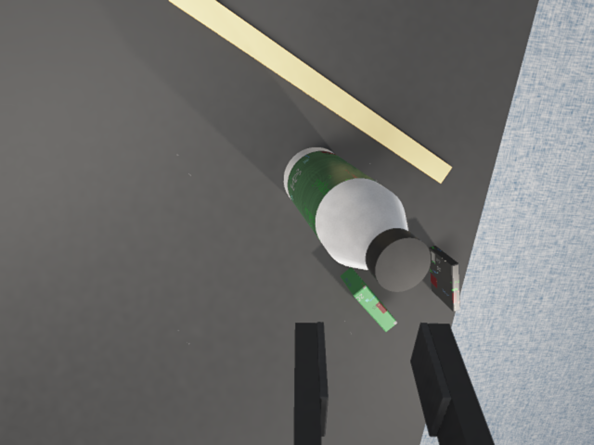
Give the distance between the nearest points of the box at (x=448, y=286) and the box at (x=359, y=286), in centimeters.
Around 6cm.

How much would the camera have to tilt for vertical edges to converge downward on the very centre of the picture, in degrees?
Around 25°.

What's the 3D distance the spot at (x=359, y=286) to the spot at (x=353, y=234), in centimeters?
Around 15cm.

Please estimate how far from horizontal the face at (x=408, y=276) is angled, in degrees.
Around 0°.

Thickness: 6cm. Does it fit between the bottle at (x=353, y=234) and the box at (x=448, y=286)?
Yes.

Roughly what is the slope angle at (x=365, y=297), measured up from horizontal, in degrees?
Around 0°.

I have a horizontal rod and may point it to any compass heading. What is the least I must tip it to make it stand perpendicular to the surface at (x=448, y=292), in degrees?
Around 2°.

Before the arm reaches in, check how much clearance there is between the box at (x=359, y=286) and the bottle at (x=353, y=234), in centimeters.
Around 7cm.

